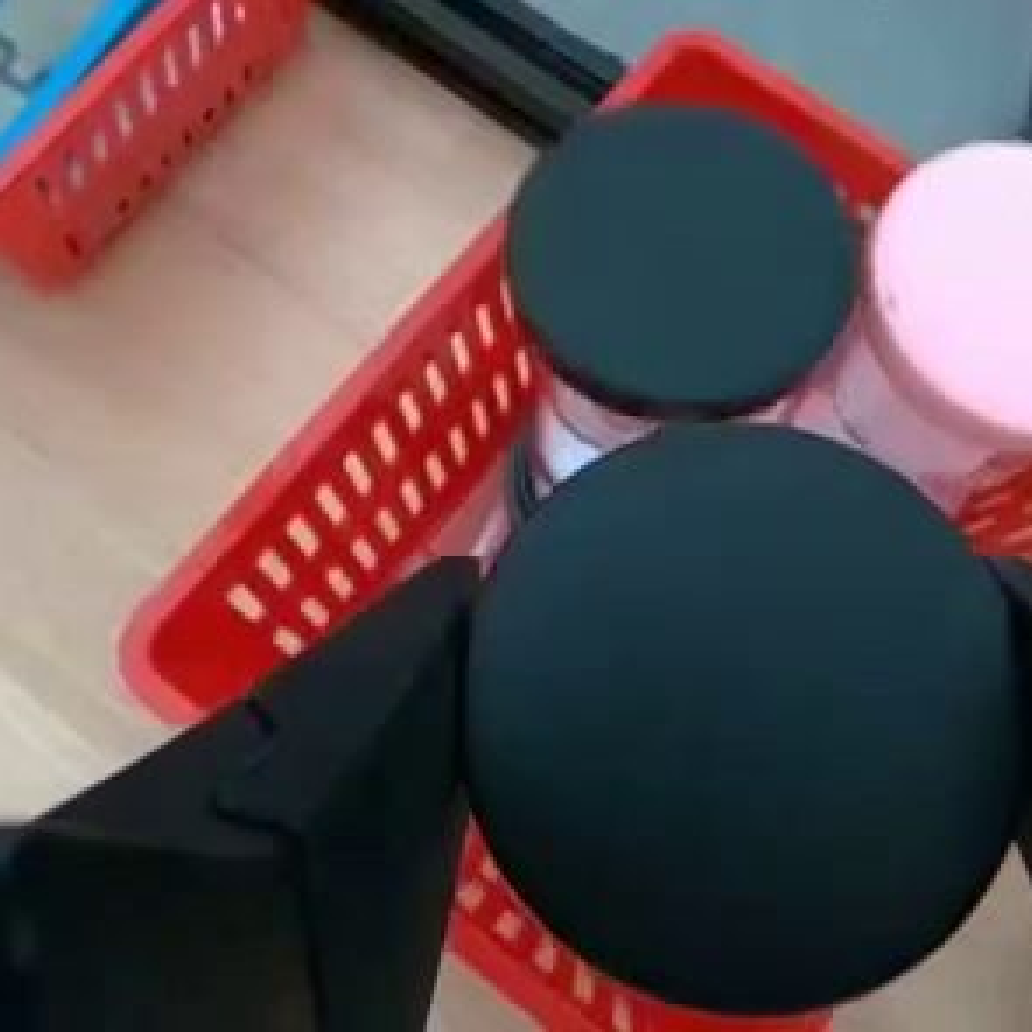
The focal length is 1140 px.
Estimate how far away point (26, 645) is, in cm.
22.2
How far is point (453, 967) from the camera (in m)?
0.209
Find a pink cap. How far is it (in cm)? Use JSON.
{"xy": [1023, 267], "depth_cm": 15.9}
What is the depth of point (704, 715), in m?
0.085
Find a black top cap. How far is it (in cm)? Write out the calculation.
Location: (743, 736)
Opposite edges: (467, 718), (1016, 718)
Size in pixels = 1016 − 467 = 549 px
Physical size ≈ 4.2 cm
Distance = focal length × physical size ÷ size in pixels = 1140 × 4.2 ÷ 549 = 8.7 cm
